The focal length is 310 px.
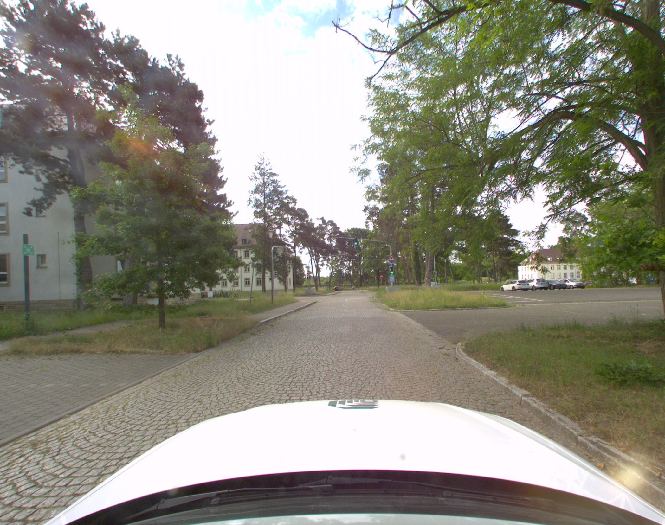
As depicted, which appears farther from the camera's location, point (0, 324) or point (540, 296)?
point (540, 296)

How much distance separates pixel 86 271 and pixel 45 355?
13.2 metres

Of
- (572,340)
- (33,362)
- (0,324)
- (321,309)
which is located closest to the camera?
(572,340)

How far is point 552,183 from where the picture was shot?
3.71 meters

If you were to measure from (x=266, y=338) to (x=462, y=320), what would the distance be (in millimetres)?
7392

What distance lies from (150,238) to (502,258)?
5752 centimetres

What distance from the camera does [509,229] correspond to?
5526 cm

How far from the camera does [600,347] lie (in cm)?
518

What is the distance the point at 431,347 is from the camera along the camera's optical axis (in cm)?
727

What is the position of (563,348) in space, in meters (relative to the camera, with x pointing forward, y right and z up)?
(5.12, 4.08, -1.50)

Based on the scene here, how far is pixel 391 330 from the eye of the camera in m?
9.91

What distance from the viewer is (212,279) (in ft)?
36.3

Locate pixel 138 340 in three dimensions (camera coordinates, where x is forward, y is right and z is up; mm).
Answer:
(8783, -5394, -2167)

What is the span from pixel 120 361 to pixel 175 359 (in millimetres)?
1227

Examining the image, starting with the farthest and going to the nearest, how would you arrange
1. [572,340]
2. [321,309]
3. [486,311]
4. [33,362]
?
[321,309]
[486,311]
[33,362]
[572,340]

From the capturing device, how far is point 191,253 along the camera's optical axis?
1103 cm

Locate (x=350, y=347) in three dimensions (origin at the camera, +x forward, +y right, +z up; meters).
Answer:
(7.35, 0.45, -2.04)

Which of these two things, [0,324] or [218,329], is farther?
[0,324]

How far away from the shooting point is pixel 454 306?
16.9m

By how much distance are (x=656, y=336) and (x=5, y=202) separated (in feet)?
110

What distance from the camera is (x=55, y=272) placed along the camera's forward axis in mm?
21904

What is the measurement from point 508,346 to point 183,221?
11581 millimetres

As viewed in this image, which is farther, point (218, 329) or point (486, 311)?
point (486, 311)
